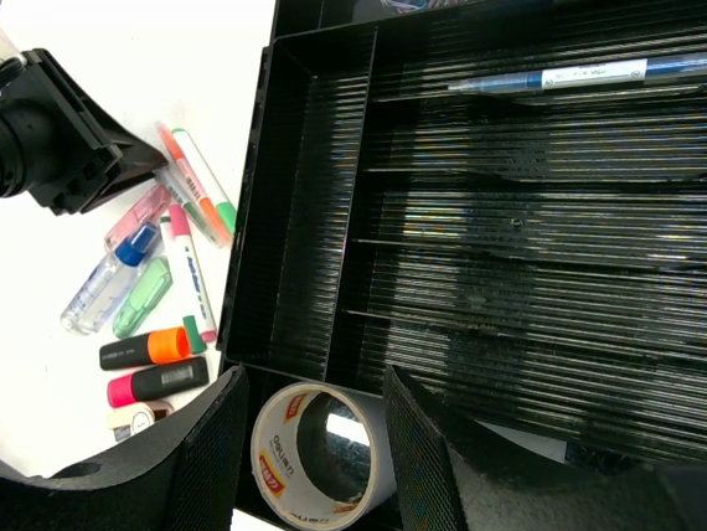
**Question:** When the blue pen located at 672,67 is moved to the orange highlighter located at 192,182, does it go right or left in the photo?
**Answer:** left

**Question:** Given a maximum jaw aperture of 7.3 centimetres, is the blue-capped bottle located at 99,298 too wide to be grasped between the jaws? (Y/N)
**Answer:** N

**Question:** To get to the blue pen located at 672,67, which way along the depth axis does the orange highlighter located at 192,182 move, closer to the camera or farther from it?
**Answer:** closer

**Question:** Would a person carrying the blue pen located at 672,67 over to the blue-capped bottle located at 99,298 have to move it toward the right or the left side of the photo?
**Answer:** left

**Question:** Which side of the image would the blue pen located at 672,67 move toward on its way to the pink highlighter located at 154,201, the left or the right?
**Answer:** left

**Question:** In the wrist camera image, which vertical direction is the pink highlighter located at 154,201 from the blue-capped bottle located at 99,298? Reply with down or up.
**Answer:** up

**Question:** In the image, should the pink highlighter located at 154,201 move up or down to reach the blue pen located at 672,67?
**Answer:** up

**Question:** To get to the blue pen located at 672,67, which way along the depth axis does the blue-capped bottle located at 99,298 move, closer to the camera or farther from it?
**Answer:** closer

